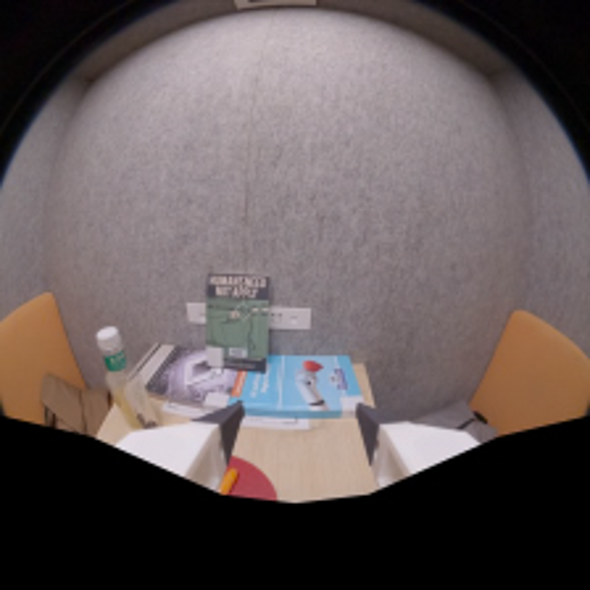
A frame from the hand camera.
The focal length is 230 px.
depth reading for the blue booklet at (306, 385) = 444 millimetres.
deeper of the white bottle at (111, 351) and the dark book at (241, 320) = The dark book.
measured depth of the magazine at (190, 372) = 455 millimetres.
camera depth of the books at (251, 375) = 470 millimetres.
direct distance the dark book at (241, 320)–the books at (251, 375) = 122 millimetres.
